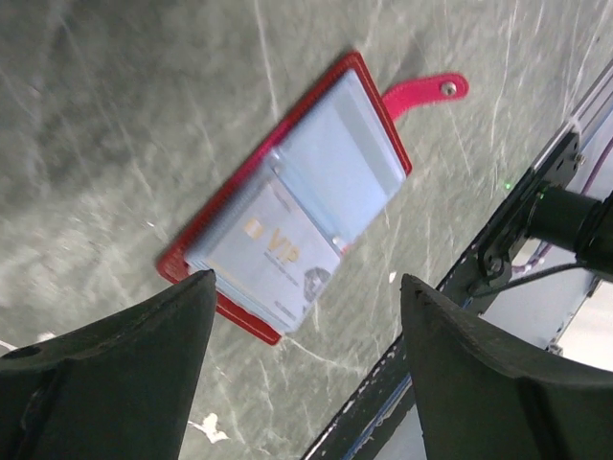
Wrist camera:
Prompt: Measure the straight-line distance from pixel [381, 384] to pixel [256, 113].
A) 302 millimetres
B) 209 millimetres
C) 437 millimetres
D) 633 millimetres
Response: A) 302 millimetres

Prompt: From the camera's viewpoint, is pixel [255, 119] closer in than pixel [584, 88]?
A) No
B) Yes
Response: B) Yes

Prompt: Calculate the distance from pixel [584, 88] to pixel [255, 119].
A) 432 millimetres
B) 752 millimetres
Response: A) 432 millimetres

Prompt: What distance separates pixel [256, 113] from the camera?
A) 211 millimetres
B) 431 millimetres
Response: A) 211 millimetres

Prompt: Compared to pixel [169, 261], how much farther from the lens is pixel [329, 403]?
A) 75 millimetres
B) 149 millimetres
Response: B) 149 millimetres

